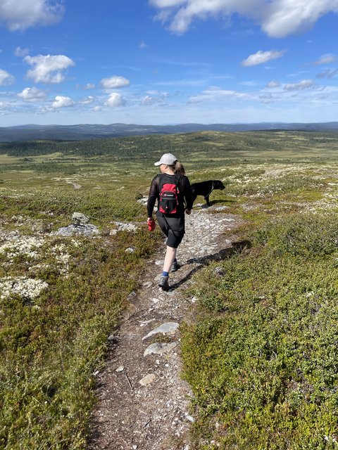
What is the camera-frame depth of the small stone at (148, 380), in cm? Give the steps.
Edges: (140, 385), (155, 375)
Actual span parallel to the image plane ≈ 36.7 cm
Apparent span = √((155 - 140)² + (385 - 375)²) = 18 px
Focal length ≈ 270 px
Distance from the camera = focal length · actual span / apparent span = 270 · 36.7 / 18 = 550.5 cm
